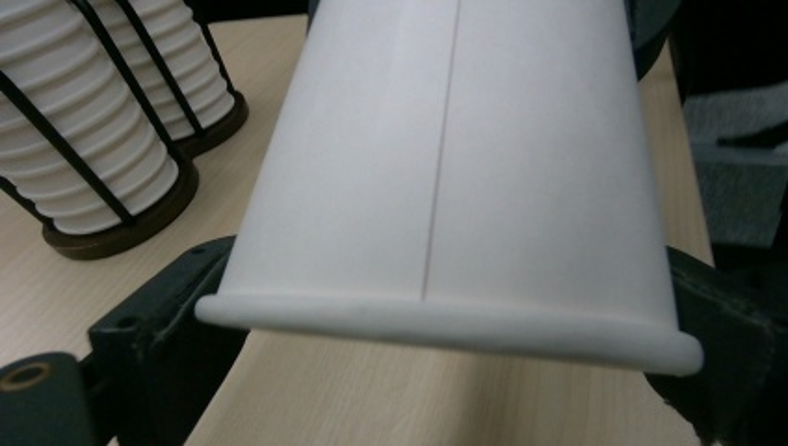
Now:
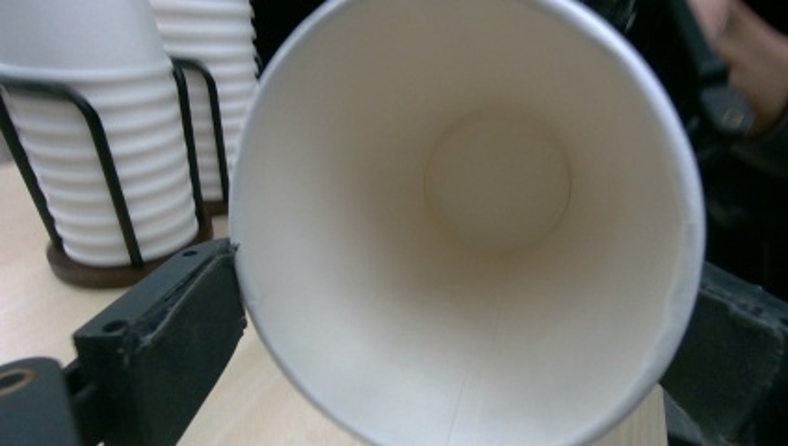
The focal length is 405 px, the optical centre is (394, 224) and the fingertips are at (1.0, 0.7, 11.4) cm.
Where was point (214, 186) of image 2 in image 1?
[181, 123]
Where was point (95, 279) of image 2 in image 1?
[96, 247]
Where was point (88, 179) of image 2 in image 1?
[34, 149]
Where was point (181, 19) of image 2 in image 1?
out of view
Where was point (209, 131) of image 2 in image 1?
[148, 63]
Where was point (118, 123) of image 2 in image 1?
[31, 76]
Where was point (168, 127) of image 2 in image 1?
[95, 68]
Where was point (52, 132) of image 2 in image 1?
out of view
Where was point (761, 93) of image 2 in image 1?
out of view
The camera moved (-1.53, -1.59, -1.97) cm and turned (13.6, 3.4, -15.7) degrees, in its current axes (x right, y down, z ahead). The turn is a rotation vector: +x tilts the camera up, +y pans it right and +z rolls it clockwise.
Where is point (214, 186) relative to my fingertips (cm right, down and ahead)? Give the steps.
Match in image 1: (181, 123)
Lens distortion: small
With the camera's turn undone = (181, 123) rotated by (-13.6, -3.4, 15.7) degrees = (183, 163)
Disparity in x = 183 - 214 = -31 px
Pixels from centre = 183 - 394 = -211 px
Depth = (focal length * move right - pixels from centre * move ahead) / disparity = (405 * (-1.53) - (-211) * (-1.97)) / (-31) = (-619.65 - 415.67) / (-31) = -1035.32 / (-31) = 33.4 cm
Right of the camera = (x - centre x) * depth / focal length = (214 - 394) * 33.4 / 405 = -14.8 cm
Down from the camera = (y - centre y) * depth / focal length = (186 - 224) * 33.4 / 405 = -3.1 cm
From the fingertips = (right, down, depth) - fingertips = (-14.8, -3.1, 33.4) - (1.0, 0.7, 11.4) = (-15.8, -3.8, 22.0) cm
If I closed now, would that point be between the fingertips? no
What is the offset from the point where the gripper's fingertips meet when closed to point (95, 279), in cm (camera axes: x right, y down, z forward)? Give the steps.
Match in image 1: (96, 247)
Lens distortion: small
With the camera's turn undone = (96, 247) rotated by (-13.6, -3.4, 15.7) degrees = (43, 256)
Disparity in x = 43 - 95 = -52 px
Pixels from centre = 43 - 394 = -351 px
Depth = (focal length * move right - pixels from centre * move ahead) / disparity = (405 * (-1.53) - (-351) * (-1.97)) / (-52) = (-619.65 - 691.47) / (-52) = -1311.12 / (-52) = 25.2 cm
Right of the camera: about -18.8 cm
Down from the camera: about 3.5 cm
From the fingertips = (right, down, depth) - fingertips = (-18.8, 3.5, 25.2) - (1.0, 0.7, 11.4) = (-19.8, 2.8, 13.8) cm
If I closed now, would that point be between the fingertips? no
